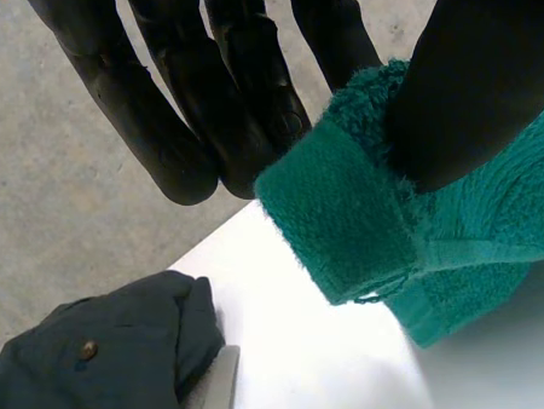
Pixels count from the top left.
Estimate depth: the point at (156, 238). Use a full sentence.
Seen from the camera, the point at (156, 238) lies at a depth of 68.2 cm.
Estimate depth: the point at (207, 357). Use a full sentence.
Seen from the camera, the point at (207, 357) lies at a depth of 39.2 cm.
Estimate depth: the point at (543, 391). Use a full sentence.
Seen from the camera, the point at (543, 391) lies at a depth of 24.6 cm.
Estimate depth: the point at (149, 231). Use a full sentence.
Seen from the camera, the point at (149, 231) lies at a depth of 67.6 cm.
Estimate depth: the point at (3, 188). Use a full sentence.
Seen from the camera, the point at (3, 188) lies at a depth of 60.1 cm.
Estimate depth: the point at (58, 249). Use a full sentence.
Seen from the camera, the point at (58, 249) lies at a depth of 64.1 cm.
